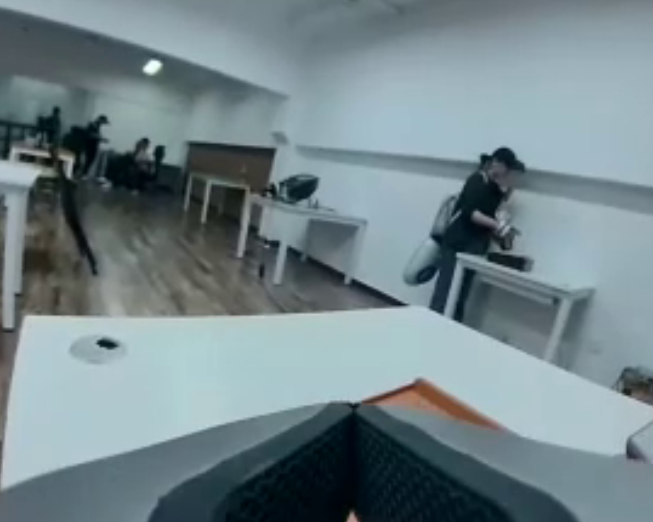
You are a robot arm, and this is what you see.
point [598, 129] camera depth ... 201 cm
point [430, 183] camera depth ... 317 cm
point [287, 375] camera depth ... 46 cm
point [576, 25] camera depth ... 201 cm
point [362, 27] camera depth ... 373 cm
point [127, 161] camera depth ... 511 cm
